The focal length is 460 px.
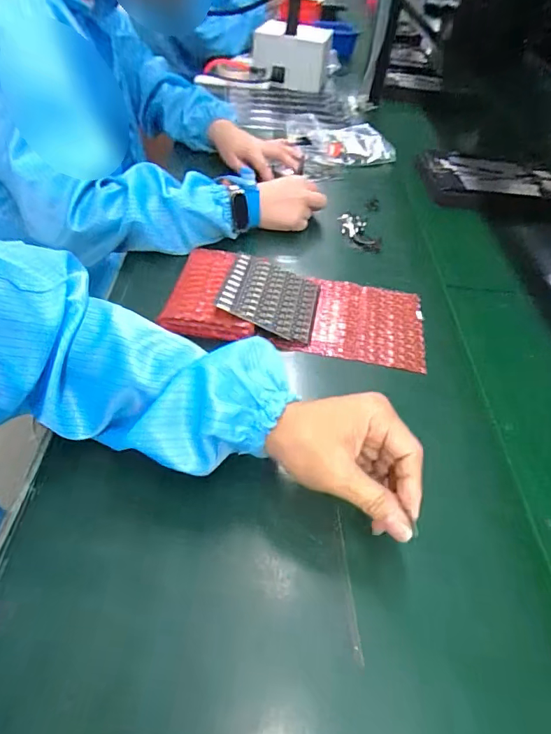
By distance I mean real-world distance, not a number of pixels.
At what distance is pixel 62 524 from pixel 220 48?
1.330m

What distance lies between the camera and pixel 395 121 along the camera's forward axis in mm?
1120

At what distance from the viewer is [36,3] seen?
48.9cm

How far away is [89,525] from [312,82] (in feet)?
3.538

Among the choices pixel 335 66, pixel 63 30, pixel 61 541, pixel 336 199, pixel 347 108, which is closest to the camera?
pixel 61 541

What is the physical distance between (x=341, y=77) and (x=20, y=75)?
0.924 meters

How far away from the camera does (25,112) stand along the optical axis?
522 mm

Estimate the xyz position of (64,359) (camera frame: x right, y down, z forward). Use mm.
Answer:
(-153, -6, 335)

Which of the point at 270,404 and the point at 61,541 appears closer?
the point at 270,404

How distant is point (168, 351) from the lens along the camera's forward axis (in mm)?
332

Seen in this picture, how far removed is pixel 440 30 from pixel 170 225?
251.2cm

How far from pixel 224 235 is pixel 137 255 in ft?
0.364

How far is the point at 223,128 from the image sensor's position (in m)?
0.715

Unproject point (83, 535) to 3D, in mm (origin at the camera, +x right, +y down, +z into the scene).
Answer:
(-141, 123, 346)

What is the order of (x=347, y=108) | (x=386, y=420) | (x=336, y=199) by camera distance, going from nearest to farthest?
(x=386, y=420) < (x=336, y=199) < (x=347, y=108)

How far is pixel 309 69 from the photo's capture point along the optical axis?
39.66 inches

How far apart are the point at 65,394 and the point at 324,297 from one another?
29.1 cm

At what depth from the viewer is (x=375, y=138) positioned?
804mm

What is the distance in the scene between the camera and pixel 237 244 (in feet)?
1.914

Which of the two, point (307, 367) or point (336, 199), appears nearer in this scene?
point (307, 367)

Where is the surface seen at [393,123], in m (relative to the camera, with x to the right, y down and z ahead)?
(0.300, -0.622, 1.126)

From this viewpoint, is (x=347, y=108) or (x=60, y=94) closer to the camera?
(x=60, y=94)

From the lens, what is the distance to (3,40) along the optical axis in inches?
19.13
